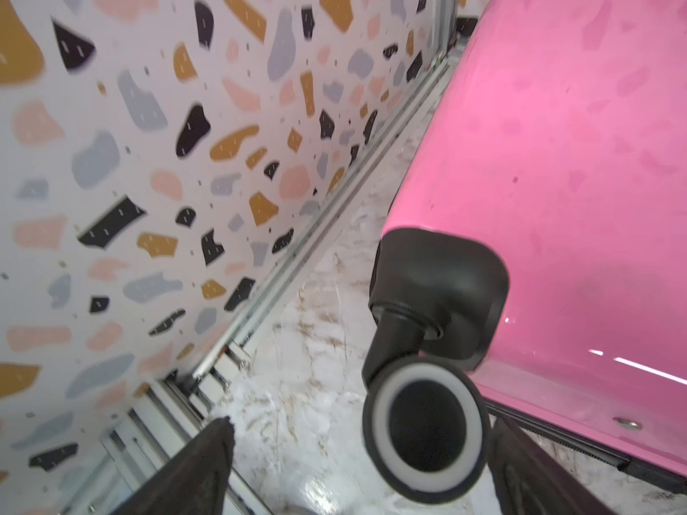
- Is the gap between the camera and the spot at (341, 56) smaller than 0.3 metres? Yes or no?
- No.
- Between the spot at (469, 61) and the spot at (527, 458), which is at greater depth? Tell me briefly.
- The spot at (469, 61) is further away.
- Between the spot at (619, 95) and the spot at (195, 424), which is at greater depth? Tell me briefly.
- It's the spot at (195, 424).
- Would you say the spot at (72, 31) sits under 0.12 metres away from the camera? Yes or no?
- No.
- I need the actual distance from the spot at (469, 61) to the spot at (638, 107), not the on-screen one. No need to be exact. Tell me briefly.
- Just about 0.09 metres.
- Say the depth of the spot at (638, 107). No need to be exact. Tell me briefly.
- Its depth is about 0.14 metres.
